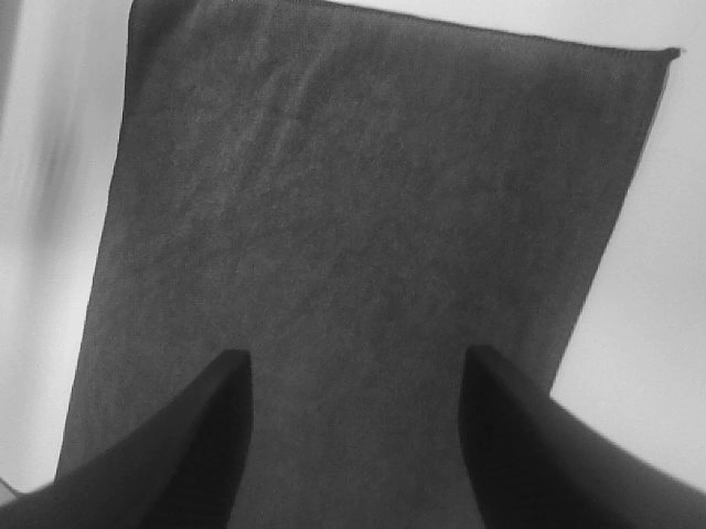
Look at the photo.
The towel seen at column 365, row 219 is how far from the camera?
0.326 m

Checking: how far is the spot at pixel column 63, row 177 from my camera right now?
0.439 m

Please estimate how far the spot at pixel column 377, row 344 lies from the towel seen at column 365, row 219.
0.075 m

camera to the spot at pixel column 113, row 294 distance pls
0.426 m

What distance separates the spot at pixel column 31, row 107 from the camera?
0.448 m

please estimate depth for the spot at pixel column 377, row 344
0.328 m

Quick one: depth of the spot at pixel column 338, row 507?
0.348 m

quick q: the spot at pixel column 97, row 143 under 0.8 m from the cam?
yes

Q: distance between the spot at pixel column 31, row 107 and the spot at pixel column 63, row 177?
0.066 m

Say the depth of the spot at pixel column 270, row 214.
0.356 m

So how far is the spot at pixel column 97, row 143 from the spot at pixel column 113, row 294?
0.115 m

